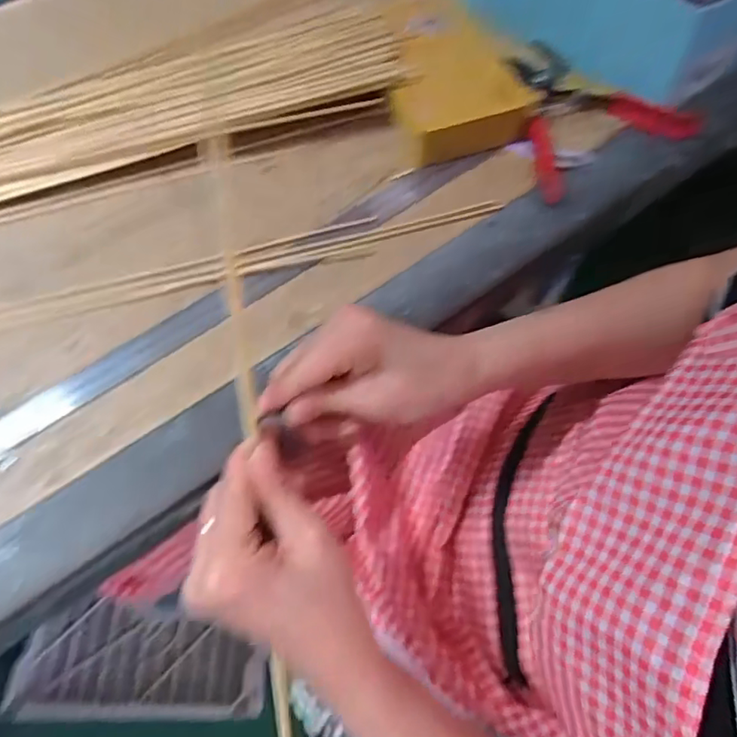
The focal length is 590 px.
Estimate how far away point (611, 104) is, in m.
0.529
